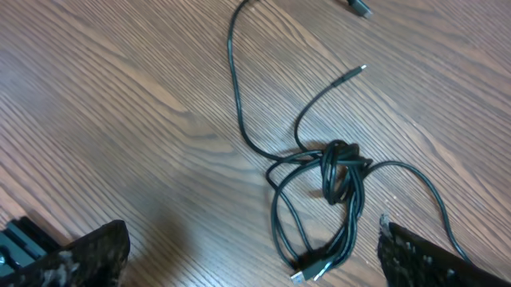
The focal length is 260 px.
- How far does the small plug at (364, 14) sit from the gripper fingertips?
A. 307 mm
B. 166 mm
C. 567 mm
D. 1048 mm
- A. 307 mm
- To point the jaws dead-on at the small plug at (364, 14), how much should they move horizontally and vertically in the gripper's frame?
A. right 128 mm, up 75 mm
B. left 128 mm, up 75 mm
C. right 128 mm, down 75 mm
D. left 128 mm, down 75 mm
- A. right 128 mm, up 75 mm
